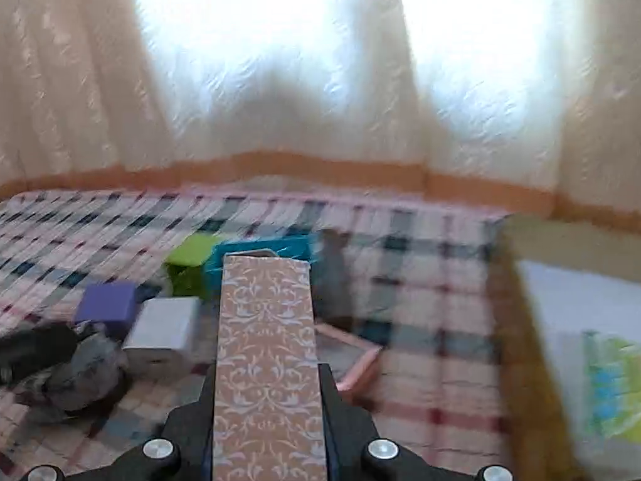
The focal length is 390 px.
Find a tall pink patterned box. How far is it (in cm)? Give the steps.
Pixel: (266, 383)
Endpoints: (214, 399), (321, 399)
Span in pixels = 321 - 214 = 107 px
Physical span: about 2.5 cm
Distance from the camera = focal length * physical span / span in pixels = 390 * 2.5 / 107 = 9.1 cm
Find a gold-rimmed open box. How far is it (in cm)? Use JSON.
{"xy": [532, 346], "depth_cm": 13.9}
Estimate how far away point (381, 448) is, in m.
0.076
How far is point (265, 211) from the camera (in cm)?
37.2
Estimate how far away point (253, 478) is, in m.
0.074
